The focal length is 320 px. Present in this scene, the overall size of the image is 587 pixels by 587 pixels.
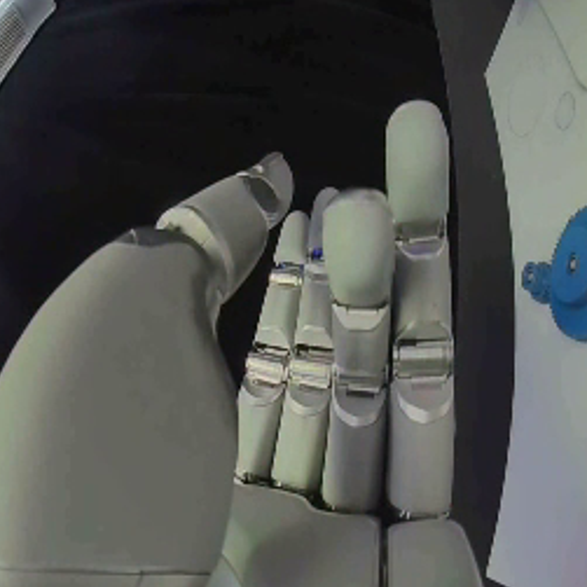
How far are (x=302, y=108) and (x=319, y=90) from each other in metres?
0.072

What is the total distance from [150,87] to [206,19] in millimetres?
276

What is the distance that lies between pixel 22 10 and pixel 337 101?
1232mm

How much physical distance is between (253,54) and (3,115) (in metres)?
0.857

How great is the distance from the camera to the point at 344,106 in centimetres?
75.0

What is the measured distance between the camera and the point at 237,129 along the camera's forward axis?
0.711m

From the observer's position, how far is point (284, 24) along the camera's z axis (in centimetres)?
83.0

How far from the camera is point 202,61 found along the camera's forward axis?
77.3 centimetres

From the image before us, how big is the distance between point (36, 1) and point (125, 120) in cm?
79.0

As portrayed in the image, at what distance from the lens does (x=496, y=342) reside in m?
0.268

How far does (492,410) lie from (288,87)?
0.727m

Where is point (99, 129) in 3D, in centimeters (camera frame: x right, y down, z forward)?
(-49.6, -35.9, 69.7)

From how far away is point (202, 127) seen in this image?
0.708 meters

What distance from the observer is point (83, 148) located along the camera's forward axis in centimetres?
68.0

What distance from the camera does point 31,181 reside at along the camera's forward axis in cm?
64.6

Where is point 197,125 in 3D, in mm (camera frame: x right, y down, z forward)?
(-219, -330, 710)

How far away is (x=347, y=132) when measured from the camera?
727mm

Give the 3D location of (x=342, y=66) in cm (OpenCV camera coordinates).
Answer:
(15.3, -48.2, 79.1)
